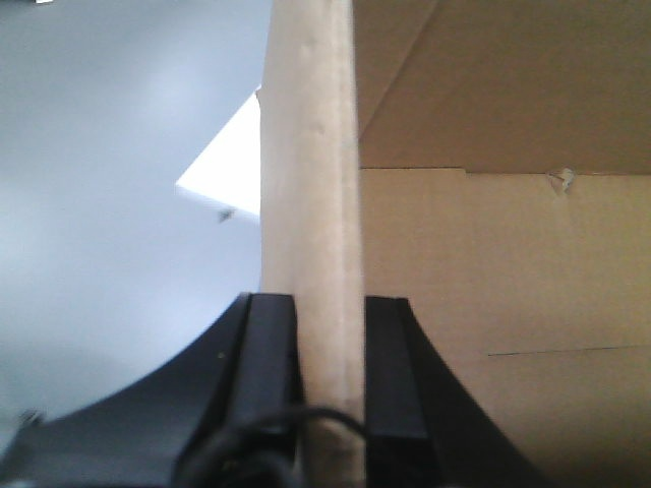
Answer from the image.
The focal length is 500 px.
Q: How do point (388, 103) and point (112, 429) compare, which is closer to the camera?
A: point (112, 429)
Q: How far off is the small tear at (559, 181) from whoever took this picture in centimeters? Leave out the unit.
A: 38.7
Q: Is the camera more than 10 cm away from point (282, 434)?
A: Nope
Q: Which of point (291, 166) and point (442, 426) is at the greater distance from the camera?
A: point (291, 166)
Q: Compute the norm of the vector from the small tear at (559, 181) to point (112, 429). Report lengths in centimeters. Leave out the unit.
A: 39.0
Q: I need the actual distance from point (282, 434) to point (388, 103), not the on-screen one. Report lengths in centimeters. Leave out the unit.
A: 23.1
